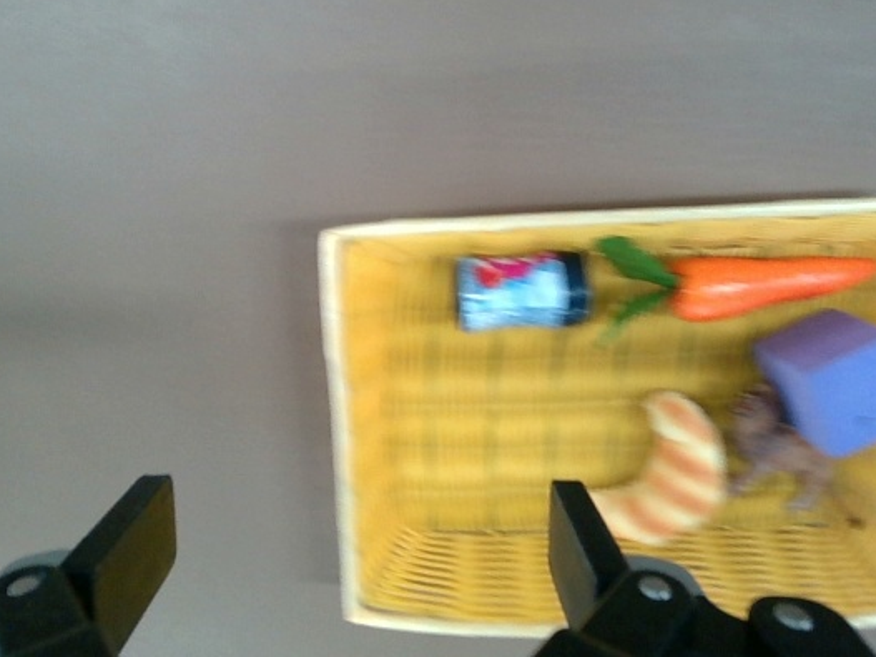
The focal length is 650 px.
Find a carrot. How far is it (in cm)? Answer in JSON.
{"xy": [767, 285], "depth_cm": 40.1}
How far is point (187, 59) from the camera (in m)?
0.403
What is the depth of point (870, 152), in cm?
41.2
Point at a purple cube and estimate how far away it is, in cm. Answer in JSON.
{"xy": [841, 385], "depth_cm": 38.5}
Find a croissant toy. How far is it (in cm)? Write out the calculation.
Pixel: (674, 469)
Endpoints: (634, 539), (705, 415)
Span in the image = sqrt((705 - 634)^2 + (539 - 415)^2) = 143 px
Actual span: about 10.1 cm
Depth = focal length * actual span / span in the image = 650 * 10.1 / 143 = 45.9 cm
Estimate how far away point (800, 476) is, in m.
0.445
